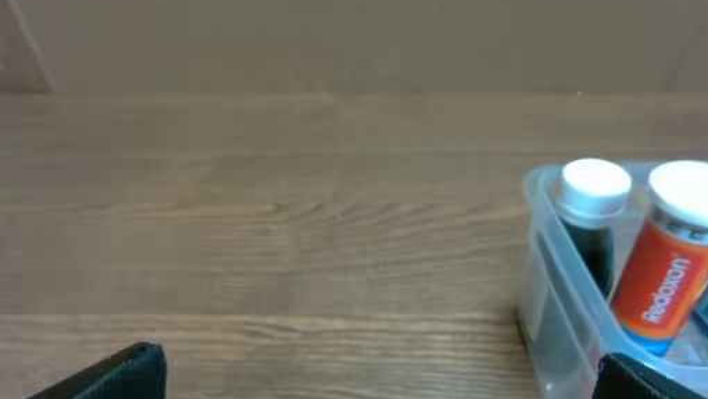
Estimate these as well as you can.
Looking through the camera, the plain brown board at pixel (349, 21) is about 0.54 metres away.
Looking through the camera, the dark tube at pixel (593, 230) is about 0.20 metres away.
Looking through the camera, the orange tube at pixel (685, 277) is about 0.15 metres away.
Looking through the camera, the point at (425, 378) is about 0.25 metres away.
Looking through the camera, the point at (685, 396) is about 0.07 metres away.
Looking through the camera, the point at (504, 227) is about 0.35 metres away.
